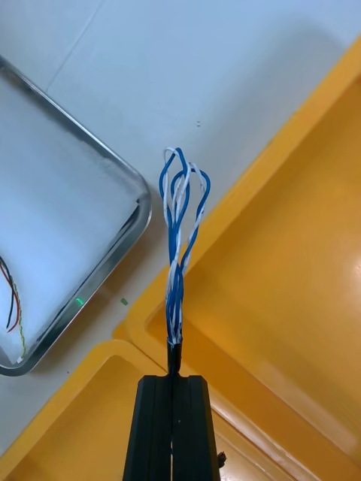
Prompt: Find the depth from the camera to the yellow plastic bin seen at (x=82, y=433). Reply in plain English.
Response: It's 336 mm away.

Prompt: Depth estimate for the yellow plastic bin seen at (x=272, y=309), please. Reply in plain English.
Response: That's 285 mm.

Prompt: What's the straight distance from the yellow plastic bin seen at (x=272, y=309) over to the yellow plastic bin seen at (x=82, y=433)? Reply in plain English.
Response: It comes to 258 mm.

